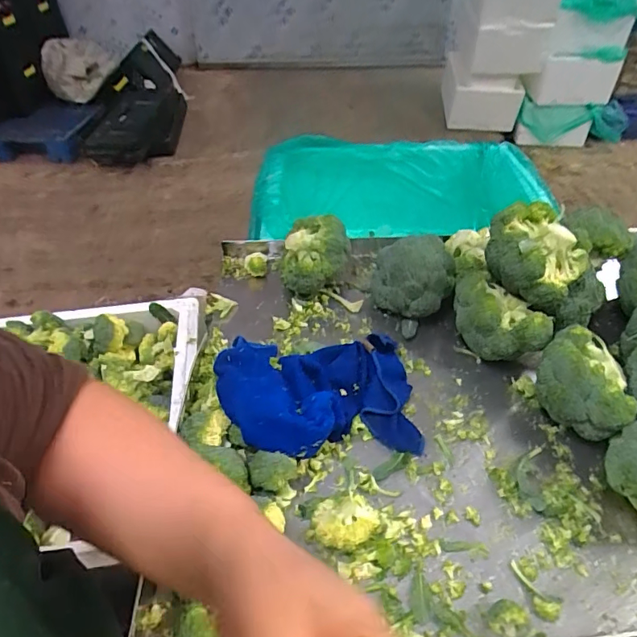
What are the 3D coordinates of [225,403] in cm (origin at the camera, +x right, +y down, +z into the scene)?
(-10.5, 9.6, 53.1)

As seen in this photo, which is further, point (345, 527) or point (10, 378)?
point (345, 527)

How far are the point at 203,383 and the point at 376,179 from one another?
779 millimetres

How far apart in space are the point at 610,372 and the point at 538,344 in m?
0.083

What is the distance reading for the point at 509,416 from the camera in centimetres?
58.2

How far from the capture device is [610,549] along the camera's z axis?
18.34 inches

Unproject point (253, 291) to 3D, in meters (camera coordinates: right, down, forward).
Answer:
(-0.110, -0.045, 0.787)

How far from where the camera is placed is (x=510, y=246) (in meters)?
0.556

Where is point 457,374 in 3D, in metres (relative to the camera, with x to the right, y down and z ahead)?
(0.186, 0.075, 0.631)

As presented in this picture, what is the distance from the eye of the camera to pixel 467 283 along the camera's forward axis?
611 mm

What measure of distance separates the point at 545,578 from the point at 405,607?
13.9cm

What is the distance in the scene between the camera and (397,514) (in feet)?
1.601

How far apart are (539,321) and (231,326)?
42.3 centimetres

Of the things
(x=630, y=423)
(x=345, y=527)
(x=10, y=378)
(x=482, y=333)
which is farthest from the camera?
(x=482, y=333)

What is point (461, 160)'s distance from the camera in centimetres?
116.6

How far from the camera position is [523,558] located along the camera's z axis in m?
0.458

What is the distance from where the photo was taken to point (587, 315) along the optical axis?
0.639m

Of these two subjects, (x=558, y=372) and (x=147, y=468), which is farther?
(x=558, y=372)

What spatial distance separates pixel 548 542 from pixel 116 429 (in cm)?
42.2

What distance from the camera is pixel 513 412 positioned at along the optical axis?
0.587 meters

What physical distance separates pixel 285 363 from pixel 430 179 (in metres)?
0.837

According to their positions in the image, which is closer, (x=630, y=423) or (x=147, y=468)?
(x=147, y=468)

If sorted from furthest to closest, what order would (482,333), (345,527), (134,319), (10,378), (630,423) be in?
(134,319) → (482,333) → (630,423) → (345,527) → (10,378)
